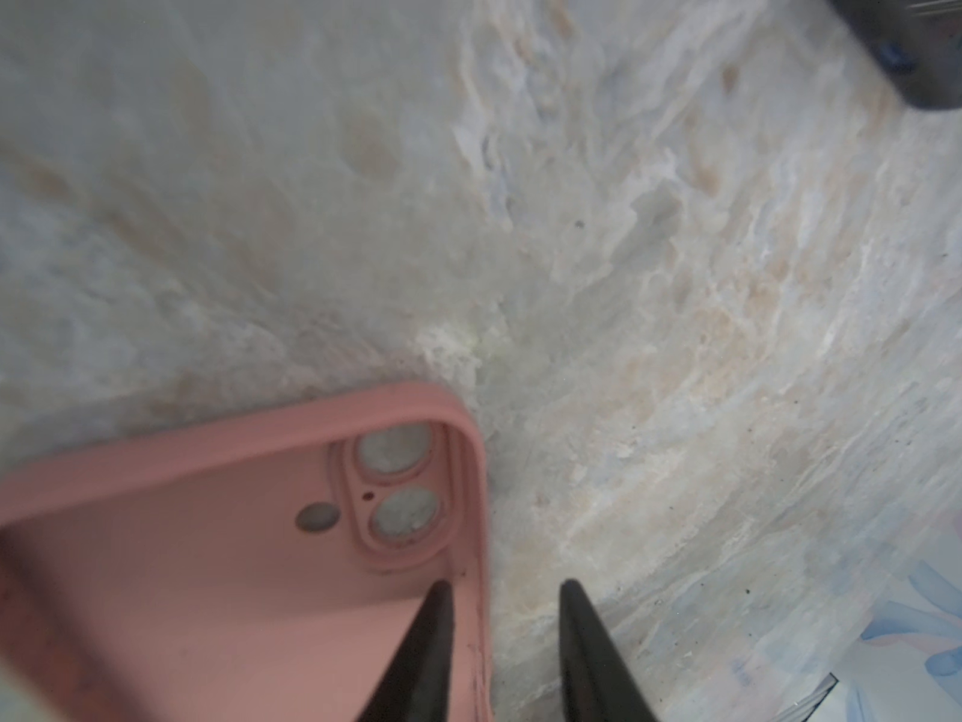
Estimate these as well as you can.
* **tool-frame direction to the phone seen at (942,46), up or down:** up
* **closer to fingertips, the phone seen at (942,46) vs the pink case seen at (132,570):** the pink case
